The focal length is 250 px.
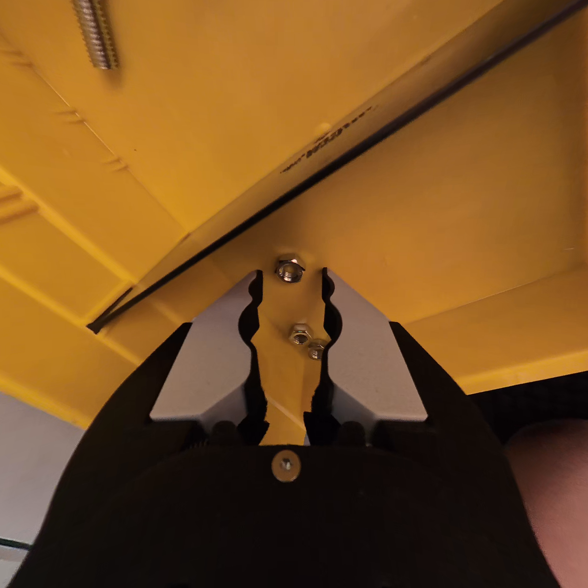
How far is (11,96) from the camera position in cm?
9.5

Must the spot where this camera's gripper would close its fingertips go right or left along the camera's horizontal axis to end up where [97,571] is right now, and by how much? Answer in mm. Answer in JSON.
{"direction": "left", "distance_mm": 30}

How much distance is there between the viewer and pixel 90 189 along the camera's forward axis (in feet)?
0.35

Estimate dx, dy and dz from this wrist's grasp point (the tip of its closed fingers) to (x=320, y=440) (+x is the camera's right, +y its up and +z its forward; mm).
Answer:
(18, -110, 9)

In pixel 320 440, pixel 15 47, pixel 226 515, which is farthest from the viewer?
pixel 320 440

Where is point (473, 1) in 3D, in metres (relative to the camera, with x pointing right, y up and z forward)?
(0.061, 0.100, 0.084)

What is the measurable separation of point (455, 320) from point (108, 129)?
22.0 centimetres

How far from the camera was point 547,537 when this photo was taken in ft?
0.64

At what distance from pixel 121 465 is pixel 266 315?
0.430 feet

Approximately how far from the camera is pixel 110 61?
9.8 cm

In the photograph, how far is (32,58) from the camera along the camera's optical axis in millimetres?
105

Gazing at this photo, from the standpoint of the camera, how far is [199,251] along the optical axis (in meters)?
0.07

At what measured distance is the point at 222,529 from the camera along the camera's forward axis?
0.04 m

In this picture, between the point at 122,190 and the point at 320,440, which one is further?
the point at 320,440

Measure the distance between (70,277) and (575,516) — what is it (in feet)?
1.17

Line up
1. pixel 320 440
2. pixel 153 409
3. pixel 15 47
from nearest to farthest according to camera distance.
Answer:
pixel 153 409 < pixel 15 47 < pixel 320 440

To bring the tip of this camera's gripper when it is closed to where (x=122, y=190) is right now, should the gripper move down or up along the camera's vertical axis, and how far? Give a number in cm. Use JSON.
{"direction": "up", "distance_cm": 3.7}

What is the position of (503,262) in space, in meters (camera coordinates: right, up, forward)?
(0.118, 0.018, 0.139)

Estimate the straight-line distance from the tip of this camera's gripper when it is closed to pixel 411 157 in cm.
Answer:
8.3

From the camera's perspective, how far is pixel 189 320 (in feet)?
0.42

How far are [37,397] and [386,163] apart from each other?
0.16 meters

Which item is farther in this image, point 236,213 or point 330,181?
point 330,181

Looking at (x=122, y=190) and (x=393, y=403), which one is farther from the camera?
(x=122, y=190)

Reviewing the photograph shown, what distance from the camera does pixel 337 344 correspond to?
83mm

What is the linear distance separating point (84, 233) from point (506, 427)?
32.1 centimetres

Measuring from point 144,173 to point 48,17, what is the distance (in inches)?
2.30

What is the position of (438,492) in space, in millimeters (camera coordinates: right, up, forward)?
(27, -37, 46)
